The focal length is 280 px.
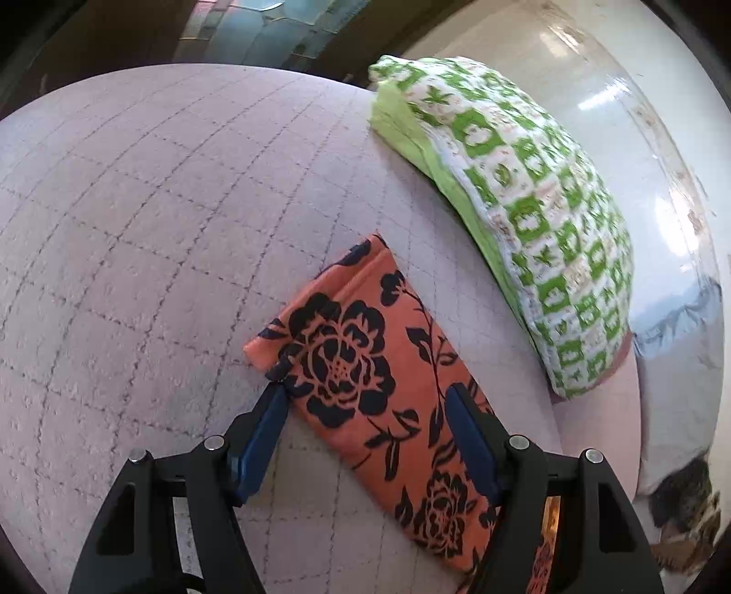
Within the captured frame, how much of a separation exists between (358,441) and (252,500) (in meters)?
0.060

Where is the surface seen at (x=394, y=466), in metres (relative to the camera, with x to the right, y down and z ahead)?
(0.016, 0.083, 0.136)

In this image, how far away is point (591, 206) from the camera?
0.728 ft

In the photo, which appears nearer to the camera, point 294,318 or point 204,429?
point 204,429

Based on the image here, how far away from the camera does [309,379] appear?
12.4 cm

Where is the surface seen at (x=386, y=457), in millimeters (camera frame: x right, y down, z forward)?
(12, 77, 135)

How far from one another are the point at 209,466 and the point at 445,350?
6.10 inches

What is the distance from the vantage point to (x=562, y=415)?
0.408 meters

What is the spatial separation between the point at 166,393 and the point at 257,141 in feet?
0.544

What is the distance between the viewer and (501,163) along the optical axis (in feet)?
0.658

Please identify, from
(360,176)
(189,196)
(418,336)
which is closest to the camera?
(189,196)

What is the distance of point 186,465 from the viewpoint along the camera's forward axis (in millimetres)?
64

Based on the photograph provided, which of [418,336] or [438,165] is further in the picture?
[438,165]

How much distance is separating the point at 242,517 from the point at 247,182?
0.173 meters

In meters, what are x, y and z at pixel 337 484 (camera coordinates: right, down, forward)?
(-0.013, 0.084, 0.119)

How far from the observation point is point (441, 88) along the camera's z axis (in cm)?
17.9

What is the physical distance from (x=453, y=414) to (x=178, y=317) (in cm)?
11.9

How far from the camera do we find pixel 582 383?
29.1 centimetres

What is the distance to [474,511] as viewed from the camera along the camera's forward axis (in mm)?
148

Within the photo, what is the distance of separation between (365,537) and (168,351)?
0.134m

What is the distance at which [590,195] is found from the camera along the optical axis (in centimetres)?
22.2

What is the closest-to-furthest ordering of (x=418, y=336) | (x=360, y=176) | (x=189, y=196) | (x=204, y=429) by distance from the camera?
(x=204, y=429) < (x=189, y=196) < (x=418, y=336) < (x=360, y=176)

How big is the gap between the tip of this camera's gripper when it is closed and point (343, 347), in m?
0.022

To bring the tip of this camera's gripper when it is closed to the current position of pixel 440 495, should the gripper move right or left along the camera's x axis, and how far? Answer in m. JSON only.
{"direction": "right", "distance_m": 0.048}

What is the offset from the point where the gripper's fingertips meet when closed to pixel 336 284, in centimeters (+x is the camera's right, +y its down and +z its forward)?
(-1.4, -5.0, 1.7)

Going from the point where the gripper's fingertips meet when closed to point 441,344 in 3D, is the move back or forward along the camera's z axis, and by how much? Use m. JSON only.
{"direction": "forward", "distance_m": 0.048}
